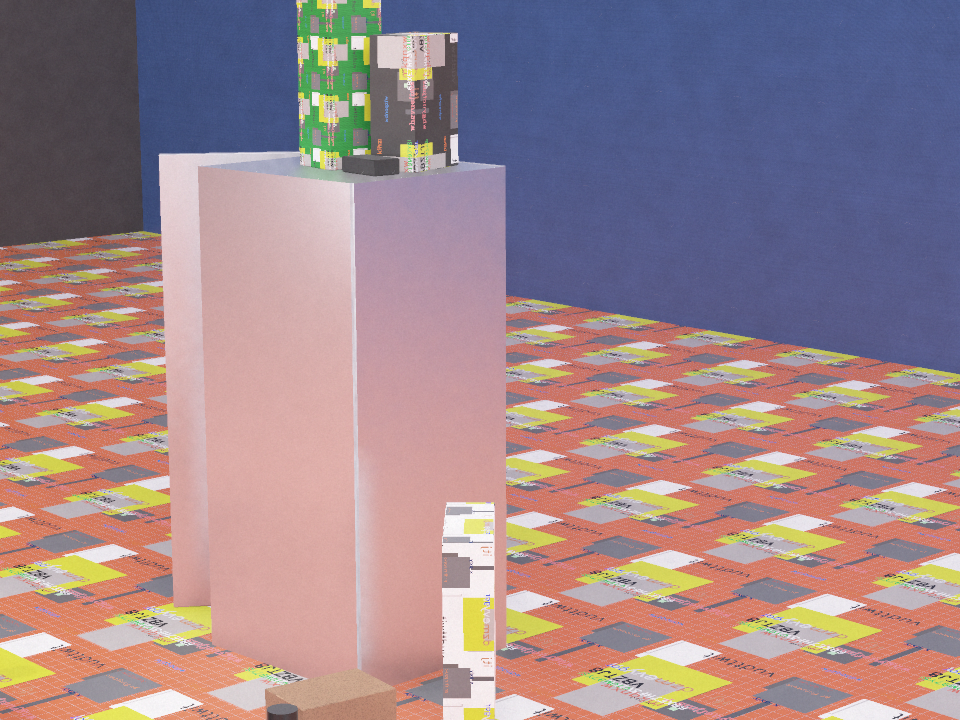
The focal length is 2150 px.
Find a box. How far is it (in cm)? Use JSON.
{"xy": [468, 611], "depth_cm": 226.9}
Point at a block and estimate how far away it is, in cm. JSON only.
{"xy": [371, 165], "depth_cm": 242.0}
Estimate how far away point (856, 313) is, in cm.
442.2
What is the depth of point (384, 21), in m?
5.418
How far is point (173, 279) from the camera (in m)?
2.706
